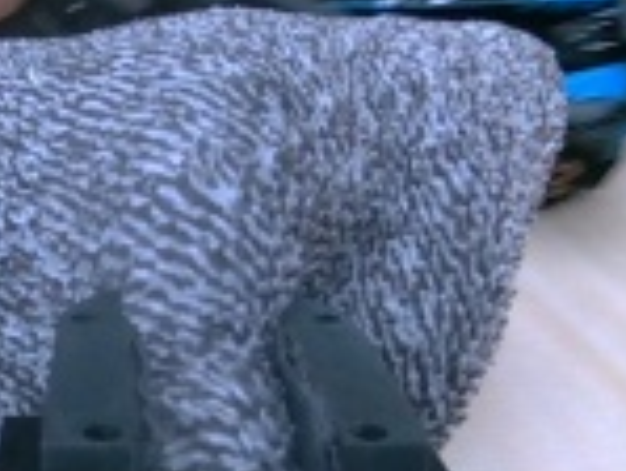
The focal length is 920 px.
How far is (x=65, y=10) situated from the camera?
0.525 ft

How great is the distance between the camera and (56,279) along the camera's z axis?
9.3 centimetres

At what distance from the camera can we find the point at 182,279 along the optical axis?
9.2cm

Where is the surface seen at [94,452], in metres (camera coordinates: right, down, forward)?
(-0.017, 0.017, 0.068)

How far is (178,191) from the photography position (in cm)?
9.6

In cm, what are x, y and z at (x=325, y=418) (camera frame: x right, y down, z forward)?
(0.1, 1.5, 7.8)

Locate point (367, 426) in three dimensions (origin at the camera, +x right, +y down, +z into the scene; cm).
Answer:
(0.4, 1.6, 7.7)

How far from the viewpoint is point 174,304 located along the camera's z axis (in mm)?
91

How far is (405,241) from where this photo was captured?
0.111m

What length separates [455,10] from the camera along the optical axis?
8.97 inches

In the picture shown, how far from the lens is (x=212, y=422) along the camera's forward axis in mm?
85

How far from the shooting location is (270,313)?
0.314 ft
